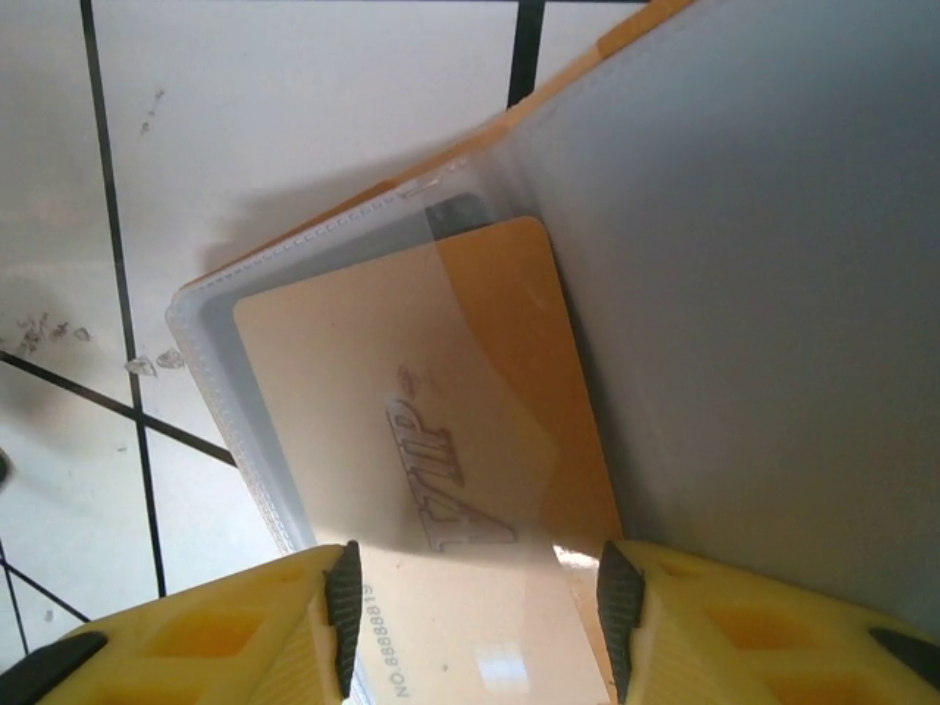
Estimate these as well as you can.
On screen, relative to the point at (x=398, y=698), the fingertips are higher.
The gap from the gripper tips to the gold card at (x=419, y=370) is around 0.034 meters.
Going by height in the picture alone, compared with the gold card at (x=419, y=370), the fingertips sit lower.
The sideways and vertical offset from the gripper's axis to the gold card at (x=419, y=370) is 0.010 meters to the left and 0.029 meters up.
